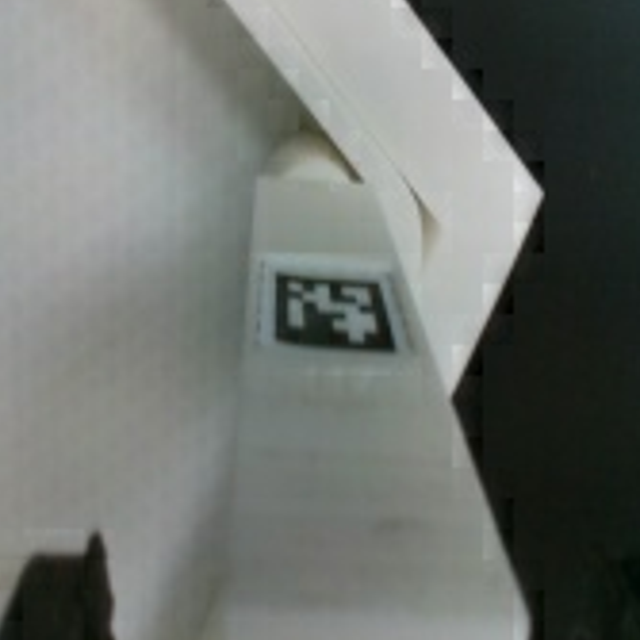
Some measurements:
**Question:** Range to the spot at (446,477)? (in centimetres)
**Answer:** 7.7 cm.

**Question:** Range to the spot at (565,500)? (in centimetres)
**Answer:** 21.7 cm.

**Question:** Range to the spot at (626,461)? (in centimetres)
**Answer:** 21.7 cm.

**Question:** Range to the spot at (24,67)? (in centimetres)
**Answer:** 17.7 cm.

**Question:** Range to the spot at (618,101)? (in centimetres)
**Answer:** 19.4 cm.

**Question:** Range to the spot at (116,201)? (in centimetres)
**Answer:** 18.6 cm.

